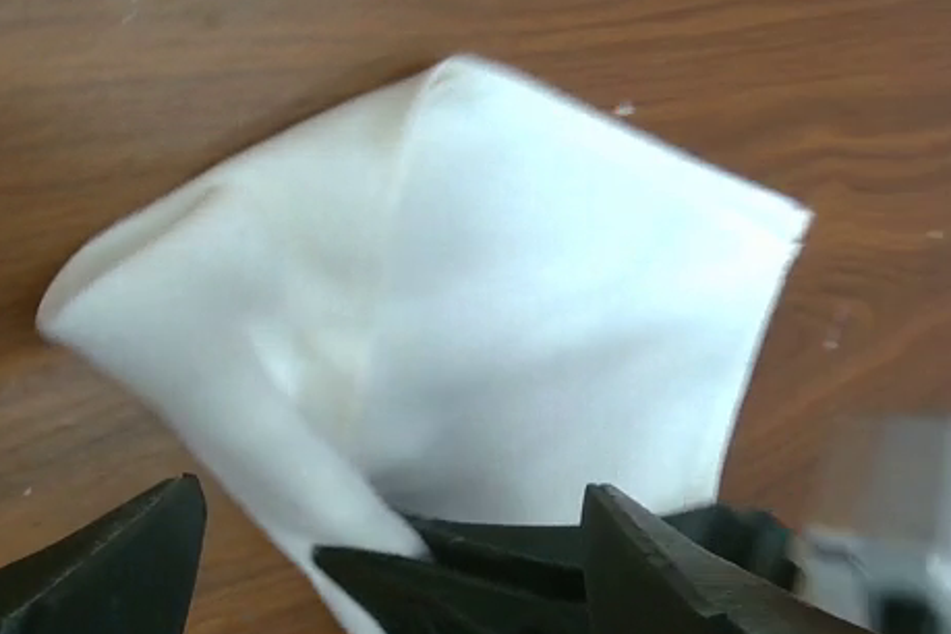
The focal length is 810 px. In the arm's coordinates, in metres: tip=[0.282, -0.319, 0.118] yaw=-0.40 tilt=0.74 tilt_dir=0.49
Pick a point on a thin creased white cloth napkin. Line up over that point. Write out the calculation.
Thin creased white cloth napkin: at (469, 301)
Going straight down, the gripper lands at: (247, 385)
Gap right in the picture ≈ 0.082 m
Gap up in the picture ≈ 0.012 m
Picture right, in the arm's axes = (cos(yaw), sin(yaw)) = (cos(-0.40), sin(-0.40)) = (0.921, -0.389)
Picture up, in the arm's axes = (-sin(yaw), cos(yaw)) = (0.389, 0.921)
Move = gap right * picture right + gap up * picture up = 0.082 * (0.921, -0.389) + 0.012 * (0.389, 0.921) = (0.080, -0.021) m
New position = tip + move = (0.282, -0.319) + (0.080, -0.021) = (0.362, -0.340) m
Length of the move = sqrt(0.080^2 + (-0.021)^2) = 0.083 m
Already lined up (within 0.02 m)? 0.083 >= 0.02, so no
